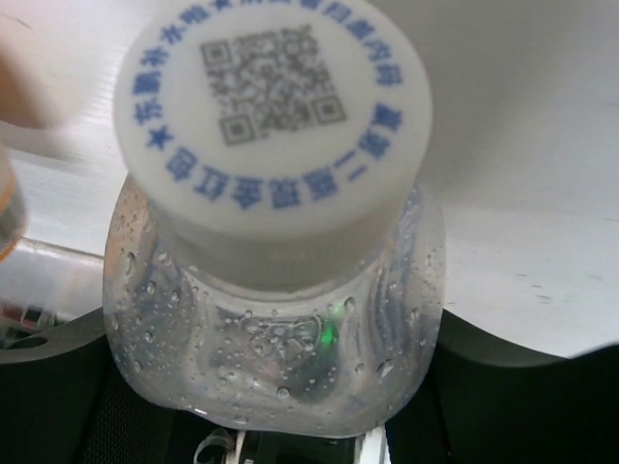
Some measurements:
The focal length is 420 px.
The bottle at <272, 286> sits 8 cm from the gripper's fingertips.
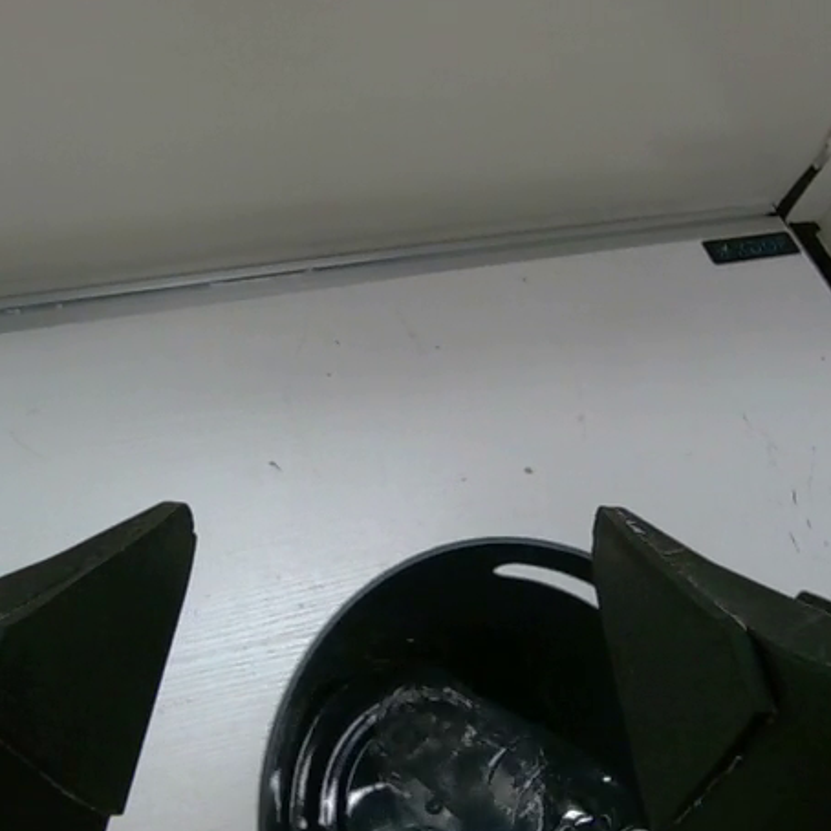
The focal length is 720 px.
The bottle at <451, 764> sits 34 cm from the gripper's fingertips.
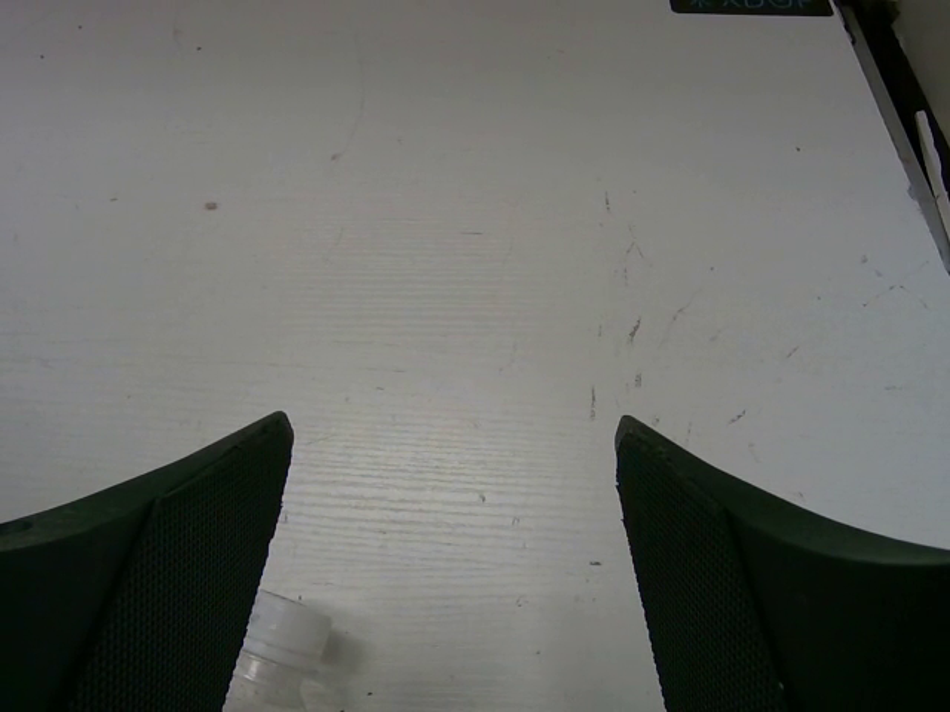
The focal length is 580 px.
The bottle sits 9 cm from the gripper's fingertips.
